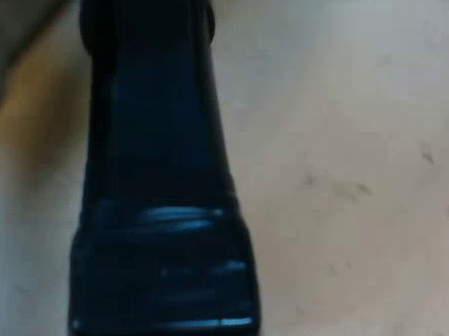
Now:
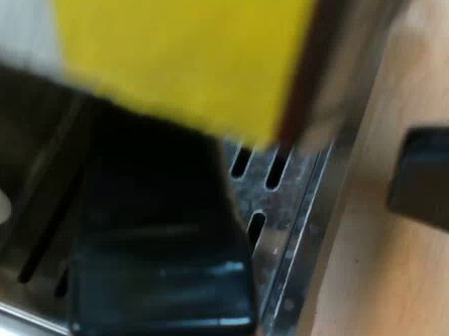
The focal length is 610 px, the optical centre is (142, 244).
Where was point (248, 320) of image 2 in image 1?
on the gripper
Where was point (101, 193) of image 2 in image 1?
moved
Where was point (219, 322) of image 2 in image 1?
moved
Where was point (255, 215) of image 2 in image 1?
out of view
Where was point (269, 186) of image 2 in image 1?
out of view
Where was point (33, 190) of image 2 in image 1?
out of view
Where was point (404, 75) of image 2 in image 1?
out of view
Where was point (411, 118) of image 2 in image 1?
out of view
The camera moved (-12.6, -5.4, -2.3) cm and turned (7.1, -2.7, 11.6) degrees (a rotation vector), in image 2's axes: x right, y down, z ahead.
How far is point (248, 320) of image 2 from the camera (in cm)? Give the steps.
Same point in image 1: it moves with the camera, so can't triangulate
Estimated depth ~ 9.2 cm
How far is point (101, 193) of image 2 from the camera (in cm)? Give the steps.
Same point in image 1: it moved, so can't triangulate
Estimated depth ~ 10.4 cm
